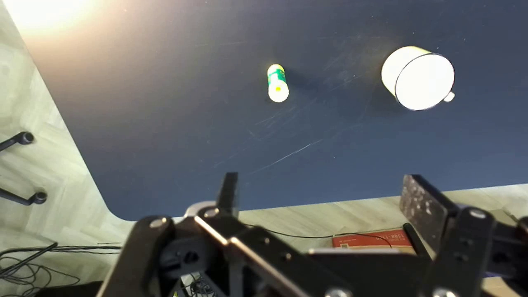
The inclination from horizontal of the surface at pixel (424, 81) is 3 degrees.
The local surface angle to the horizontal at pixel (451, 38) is 0 degrees.
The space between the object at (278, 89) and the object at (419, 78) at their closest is 17.6 cm.
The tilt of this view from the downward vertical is 30 degrees.
